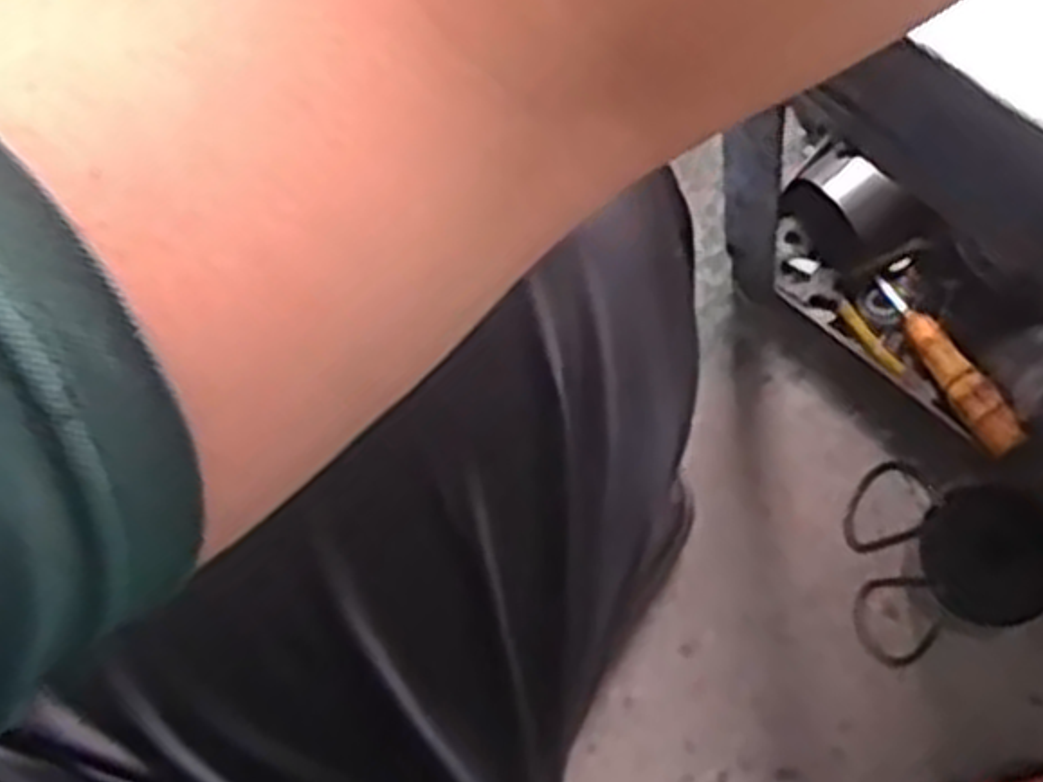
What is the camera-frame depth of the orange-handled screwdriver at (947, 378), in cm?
88.4
